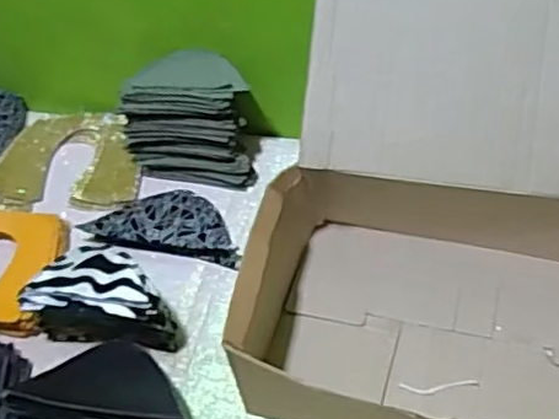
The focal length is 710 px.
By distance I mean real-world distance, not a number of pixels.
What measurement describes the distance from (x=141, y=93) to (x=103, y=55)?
7.9 centimetres

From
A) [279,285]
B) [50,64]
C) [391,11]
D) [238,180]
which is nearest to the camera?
[391,11]

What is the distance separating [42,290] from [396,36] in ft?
1.21

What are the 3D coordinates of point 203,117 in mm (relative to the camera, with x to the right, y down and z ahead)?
(-75, -94, 719)

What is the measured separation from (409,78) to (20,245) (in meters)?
0.41

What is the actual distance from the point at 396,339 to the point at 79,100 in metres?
0.47

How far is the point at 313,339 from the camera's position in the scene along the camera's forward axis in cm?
63.4

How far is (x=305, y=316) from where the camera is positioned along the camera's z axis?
651mm

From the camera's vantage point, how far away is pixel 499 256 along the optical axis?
0.66 m

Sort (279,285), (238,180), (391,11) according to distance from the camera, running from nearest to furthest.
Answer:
1. (391,11)
2. (279,285)
3. (238,180)

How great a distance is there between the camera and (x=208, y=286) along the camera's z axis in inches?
27.06

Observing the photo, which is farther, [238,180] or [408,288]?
[238,180]

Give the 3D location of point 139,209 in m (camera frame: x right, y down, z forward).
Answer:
(-0.140, -0.002, 0.734)

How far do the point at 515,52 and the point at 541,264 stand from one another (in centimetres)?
20.2

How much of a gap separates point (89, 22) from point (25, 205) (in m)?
0.20

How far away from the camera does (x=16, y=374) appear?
63.7 cm

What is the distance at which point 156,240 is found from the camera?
702 mm

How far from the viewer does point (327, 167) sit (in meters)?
0.61

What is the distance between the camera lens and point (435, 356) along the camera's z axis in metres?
0.61

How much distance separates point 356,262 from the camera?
0.68 m

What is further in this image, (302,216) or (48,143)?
(48,143)

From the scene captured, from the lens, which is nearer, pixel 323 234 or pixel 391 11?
pixel 391 11

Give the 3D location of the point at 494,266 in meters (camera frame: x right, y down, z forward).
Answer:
(0.202, 0.052, 0.653)
